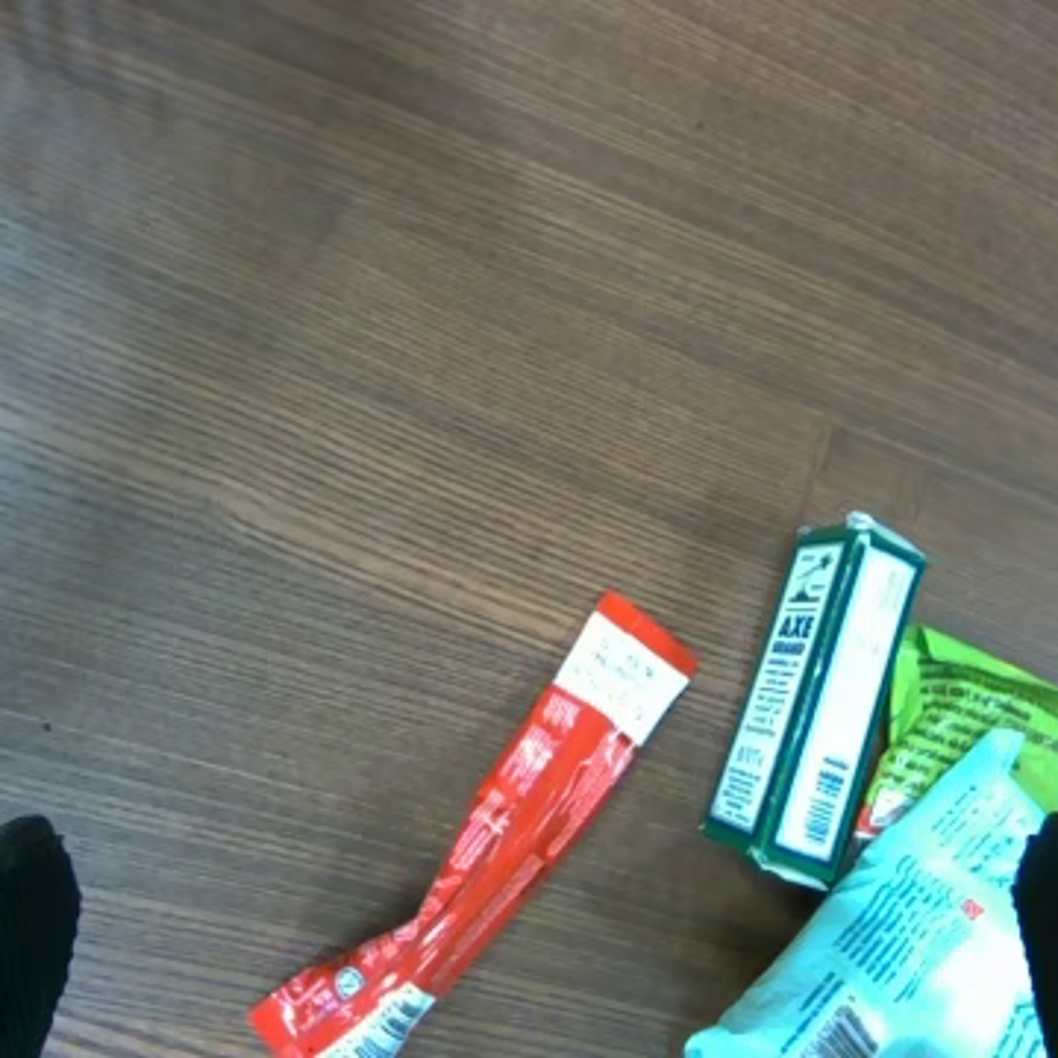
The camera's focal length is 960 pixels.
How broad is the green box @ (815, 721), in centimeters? 3.6 centimeters
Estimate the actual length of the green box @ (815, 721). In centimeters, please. 9.7 centimeters
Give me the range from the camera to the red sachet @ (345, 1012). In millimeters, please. 236 millimeters
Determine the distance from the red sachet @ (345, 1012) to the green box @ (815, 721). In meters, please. 0.141 meters
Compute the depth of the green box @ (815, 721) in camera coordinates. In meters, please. 0.252 meters
